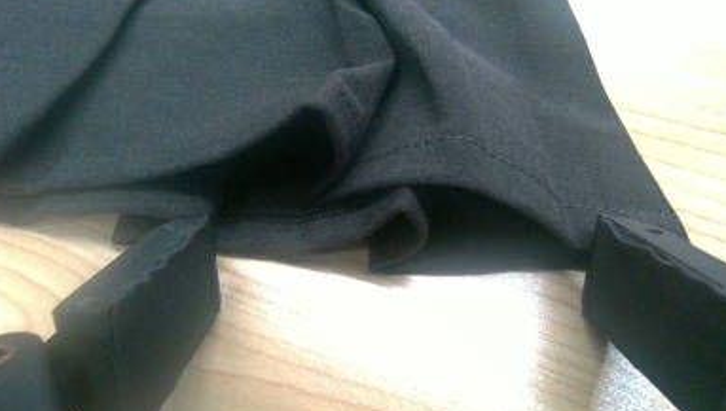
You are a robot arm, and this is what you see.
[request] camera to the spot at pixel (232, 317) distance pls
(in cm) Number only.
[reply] 9.8
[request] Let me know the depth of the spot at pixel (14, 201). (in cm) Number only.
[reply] 9.4
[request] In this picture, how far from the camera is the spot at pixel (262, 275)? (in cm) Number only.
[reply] 9.4
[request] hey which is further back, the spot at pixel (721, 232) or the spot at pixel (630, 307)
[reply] spot at pixel (721, 232)
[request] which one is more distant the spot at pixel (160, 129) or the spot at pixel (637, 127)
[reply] spot at pixel (637, 127)
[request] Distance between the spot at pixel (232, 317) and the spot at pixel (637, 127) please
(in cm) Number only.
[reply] 12.6
